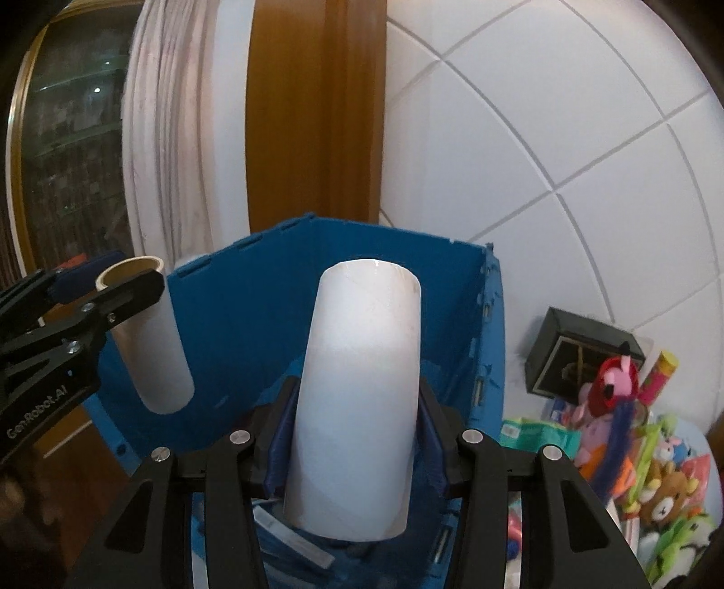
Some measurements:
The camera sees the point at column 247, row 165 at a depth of 0.734 m.
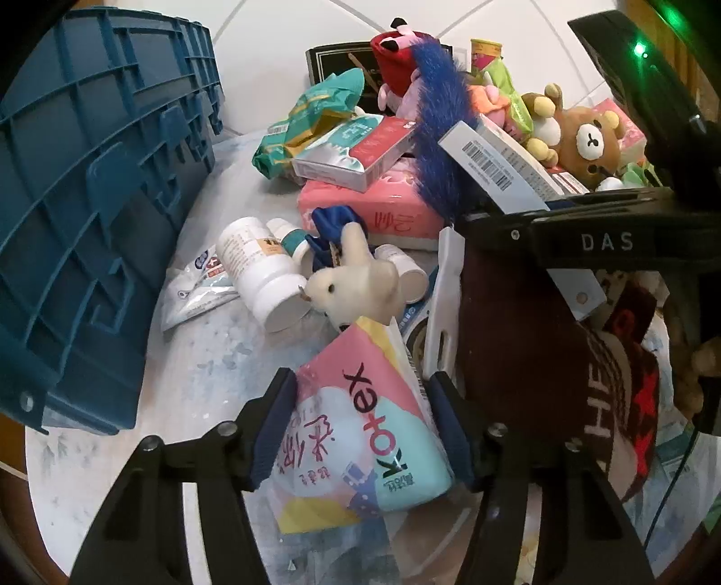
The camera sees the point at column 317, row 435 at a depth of 0.093 m.
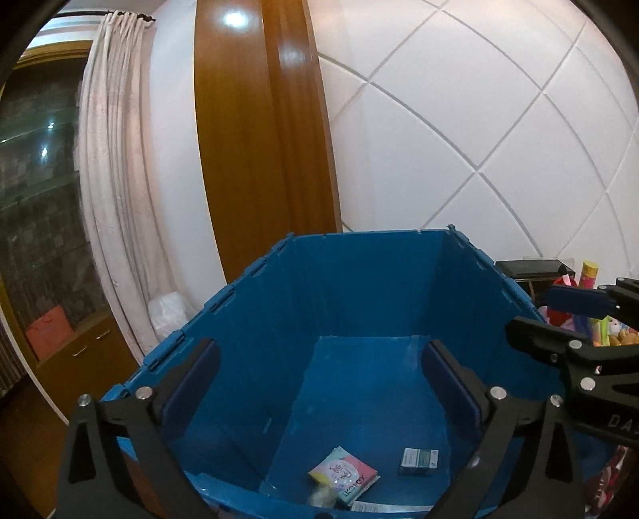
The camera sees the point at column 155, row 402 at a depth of 0.061 m.
